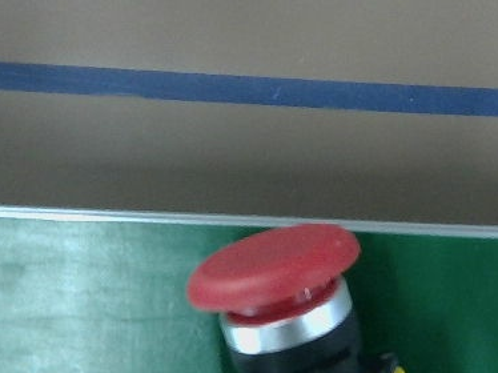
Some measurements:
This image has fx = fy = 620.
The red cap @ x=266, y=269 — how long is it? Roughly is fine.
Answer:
Approximately 4 cm
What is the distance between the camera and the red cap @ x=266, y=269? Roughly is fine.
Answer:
Approximately 13 cm
